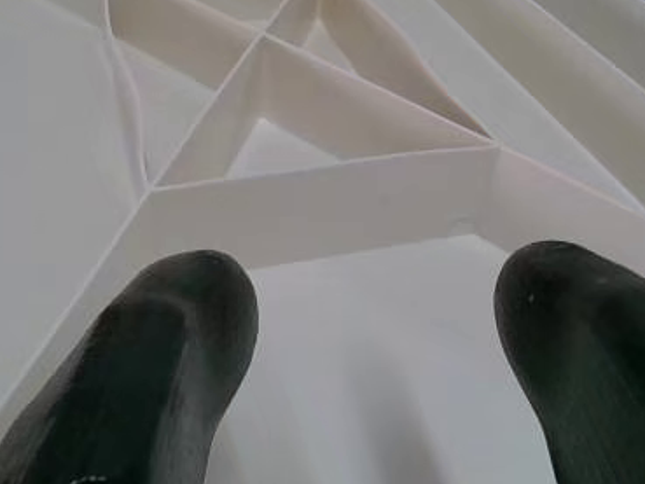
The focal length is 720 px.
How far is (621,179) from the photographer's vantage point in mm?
246

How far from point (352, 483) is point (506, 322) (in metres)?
0.07

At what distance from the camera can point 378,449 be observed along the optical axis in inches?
6.30

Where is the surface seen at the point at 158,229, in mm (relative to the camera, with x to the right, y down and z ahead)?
(-41, -3, 178)

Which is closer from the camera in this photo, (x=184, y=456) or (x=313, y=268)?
(x=184, y=456)

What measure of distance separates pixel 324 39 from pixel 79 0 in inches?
3.98

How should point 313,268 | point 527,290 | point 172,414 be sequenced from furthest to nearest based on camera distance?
point 313,268, point 527,290, point 172,414

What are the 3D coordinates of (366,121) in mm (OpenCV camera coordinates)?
(14, -39, 230)

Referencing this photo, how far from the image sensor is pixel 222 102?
0.701 ft

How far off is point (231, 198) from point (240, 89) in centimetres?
5.6

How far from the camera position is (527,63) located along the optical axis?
29.0 centimetres

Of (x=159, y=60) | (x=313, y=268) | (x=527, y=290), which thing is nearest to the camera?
(x=527, y=290)

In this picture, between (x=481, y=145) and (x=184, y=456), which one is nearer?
(x=184, y=456)

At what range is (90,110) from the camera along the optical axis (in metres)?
0.24

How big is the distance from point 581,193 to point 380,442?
9.6 cm

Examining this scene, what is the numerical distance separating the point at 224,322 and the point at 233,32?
0.18m

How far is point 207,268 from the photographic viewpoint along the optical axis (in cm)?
9.4

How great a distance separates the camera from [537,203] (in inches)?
8.25

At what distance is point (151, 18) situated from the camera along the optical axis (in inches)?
10.48

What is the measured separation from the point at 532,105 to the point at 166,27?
14.6 centimetres

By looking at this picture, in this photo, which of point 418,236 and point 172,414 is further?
point 418,236

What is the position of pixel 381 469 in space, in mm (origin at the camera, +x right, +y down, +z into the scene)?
(13, 50, 157)

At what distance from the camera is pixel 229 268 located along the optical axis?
0.322ft
